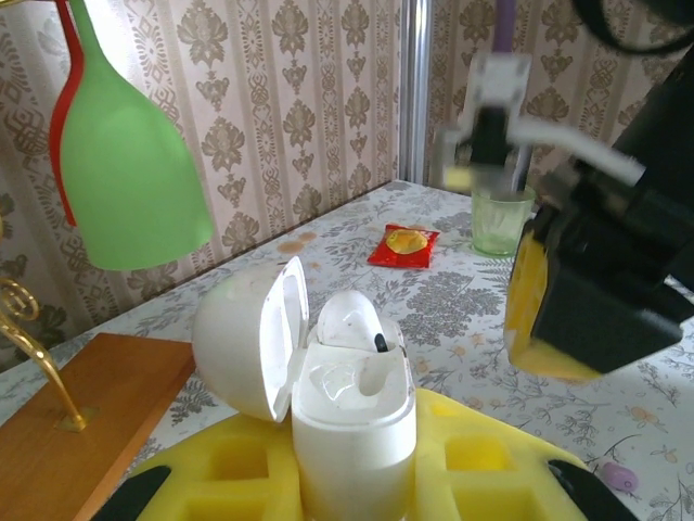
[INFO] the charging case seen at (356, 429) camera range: 5.9 centimetres
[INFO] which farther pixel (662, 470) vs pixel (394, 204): pixel (394, 204)
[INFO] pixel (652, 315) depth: 16.7 centimetres
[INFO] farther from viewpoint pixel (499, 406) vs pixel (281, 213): pixel (281, 213)
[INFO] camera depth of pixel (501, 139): 16.3 centimetres
